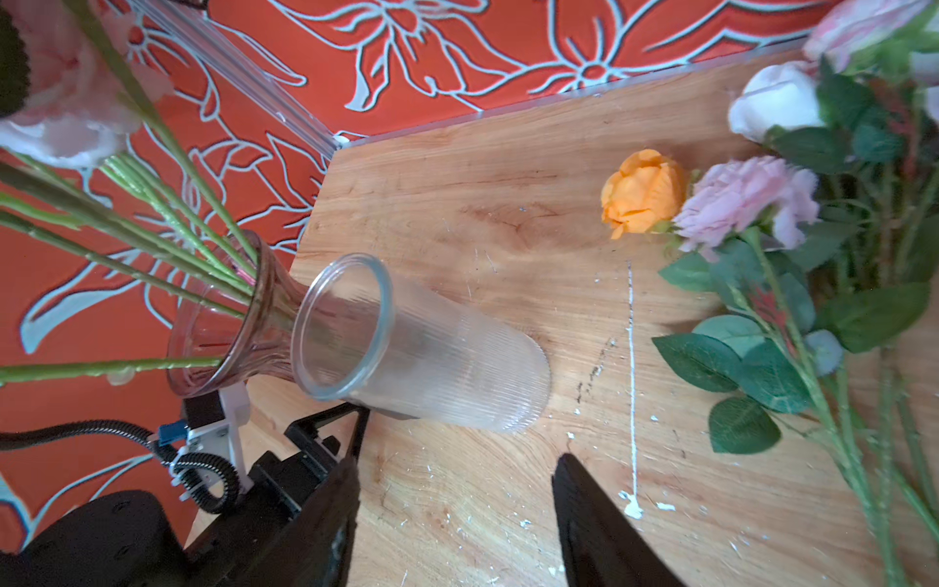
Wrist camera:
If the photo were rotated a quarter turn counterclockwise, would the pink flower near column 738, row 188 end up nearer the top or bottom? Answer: Top
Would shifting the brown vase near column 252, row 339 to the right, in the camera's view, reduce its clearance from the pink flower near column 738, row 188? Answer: Yes
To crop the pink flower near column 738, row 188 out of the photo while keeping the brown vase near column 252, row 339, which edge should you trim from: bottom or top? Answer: Top
